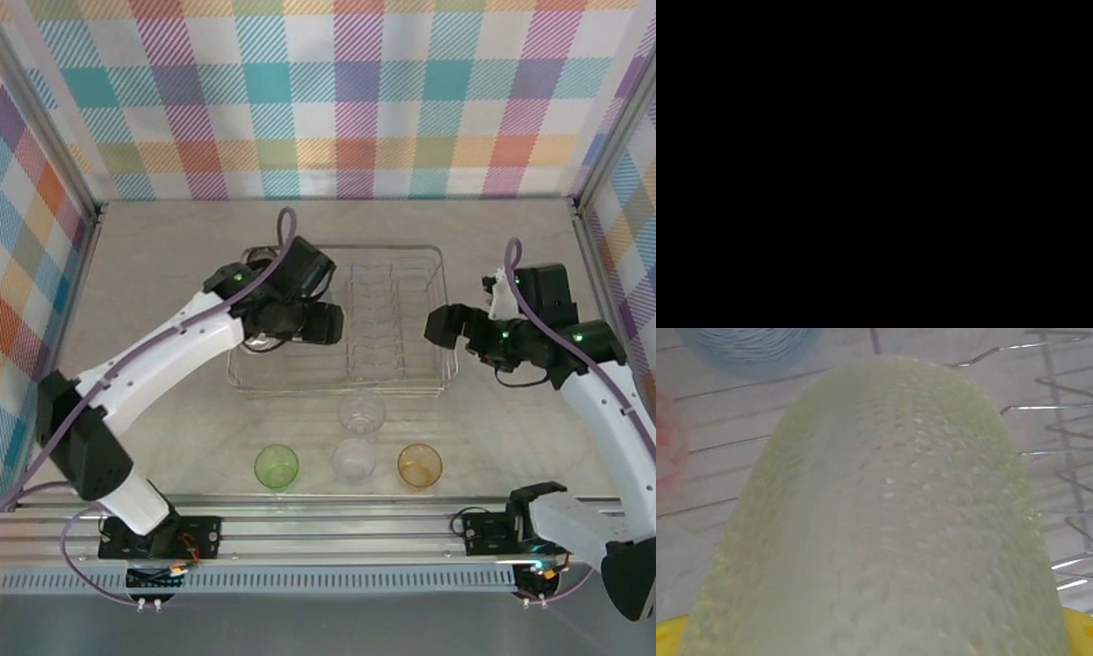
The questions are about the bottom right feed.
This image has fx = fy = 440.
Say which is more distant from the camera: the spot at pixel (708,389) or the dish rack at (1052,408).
The dish rack at (1052,408)
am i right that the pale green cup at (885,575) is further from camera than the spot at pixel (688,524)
No
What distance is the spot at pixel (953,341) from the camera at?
Approx. 288 millimetres
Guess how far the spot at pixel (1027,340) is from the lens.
Approx. 298 millimetres
